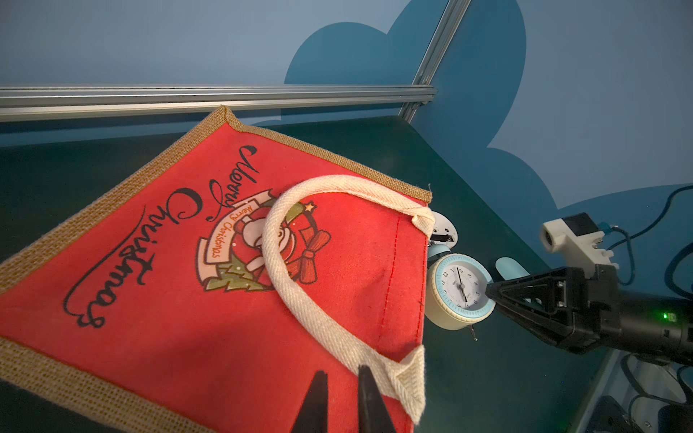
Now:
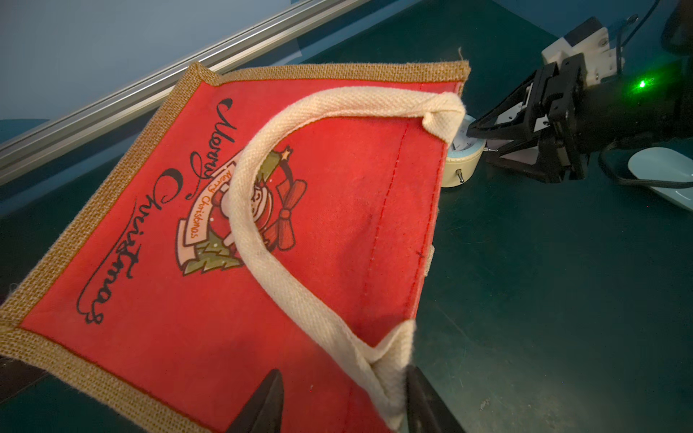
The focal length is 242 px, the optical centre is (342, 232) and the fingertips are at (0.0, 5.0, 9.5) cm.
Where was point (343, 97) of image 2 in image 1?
[364, 185]
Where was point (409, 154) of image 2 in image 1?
[403, 236]
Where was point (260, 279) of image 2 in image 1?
[292, 304]
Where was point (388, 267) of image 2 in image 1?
[400, 308]
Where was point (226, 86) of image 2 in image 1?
[249, 136]
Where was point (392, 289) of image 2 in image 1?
[405, 324]
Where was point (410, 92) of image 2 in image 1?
[405, 198]
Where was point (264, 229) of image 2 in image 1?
[286, 262]
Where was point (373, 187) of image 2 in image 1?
[383, 251]
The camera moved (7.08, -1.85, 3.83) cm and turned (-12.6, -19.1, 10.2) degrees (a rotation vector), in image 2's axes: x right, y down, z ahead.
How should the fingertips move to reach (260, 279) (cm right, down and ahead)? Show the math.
Same point in image 1: (292, 304)
Lens distortion: small
With the camera's turn undone = (292, 304) rotated by (12.6, 19.1, -10.2) degrees = (382, 249)
Shift in x = 382 - 260 = 122 px
Pixels from centre = 382 - 342 = 40 px
Depth = (focal length · move right - pixels from centre · move ahead) / shift = (242 · 7.08 - 40 · 3.83) / 122 = (1713.36 - 153.2) / 122 = 1560.16 / 122 = 12.8 cm
Right of the camera ≈ -4.3 cm
Down from the camera ≈ 2.3 cm
Offset = (right, down, depth) - fingertips = (-4.3, 2.3, 12.8) - (0.0, 5.0, 9.5) = (-4.3, -2.7, 3.3) cm
If I closed now, would that point be between the fingertips? no
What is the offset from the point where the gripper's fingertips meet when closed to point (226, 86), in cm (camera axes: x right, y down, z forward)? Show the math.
Same point in image 1: (249, 136)
Lens distortion: small
With the camera's turn undone = (249, 136) rotated by (12.6, 19.1, -10.2) degrees = (308, 91)
Shift in x = 308 - 226 = 82 px
Pixels from centre = 308 - 342 = -34 px
Depth = (focal length · move right - pixels from centre · move ahead) / shift = (242 · 7.08 - (-34) · 3.83) / 82 = (1713.36 - (-130.22)) / 82 = 1843.58 / 82 = 22.5 cm
Right of the camera ≈ -10.8 cm
Down from the camera ≈ -12.7 cm
Offset = (right, down, depth) - fingertips = (-10.8, -12.7, 22.5) - (0.0, 5.0, 9.5) = (-10.8, -17.7, 13.0) cm
If I closed now, would that point be between the fingertips? no
